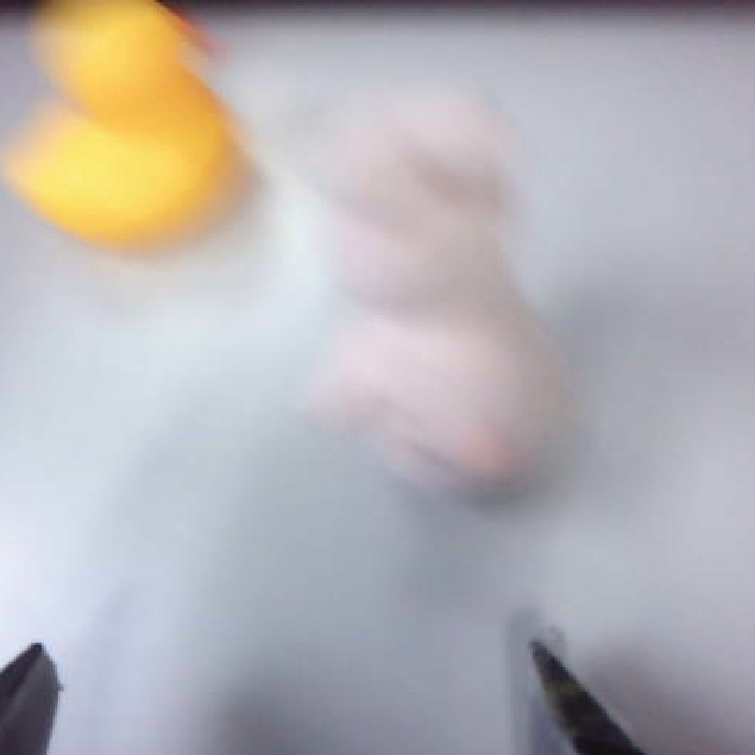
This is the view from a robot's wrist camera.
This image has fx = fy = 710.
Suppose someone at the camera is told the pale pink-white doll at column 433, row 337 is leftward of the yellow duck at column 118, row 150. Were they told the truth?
no
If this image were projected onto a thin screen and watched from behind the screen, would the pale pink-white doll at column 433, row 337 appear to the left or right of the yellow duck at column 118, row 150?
left
